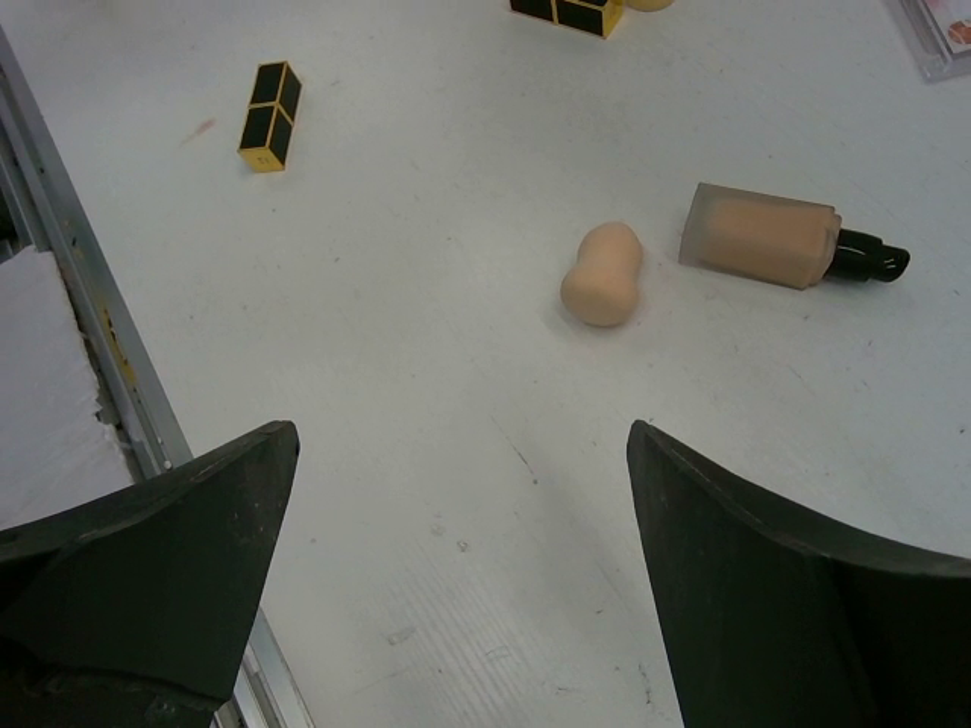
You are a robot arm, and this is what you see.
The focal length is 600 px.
Is the gripper on the left-hand side of the bottle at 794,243? Answer yes or no.

Yes.

is the black cap at 861,258 close enough for the fingertips if they can only reach 50 cm? Answer yes or no.

Yes.

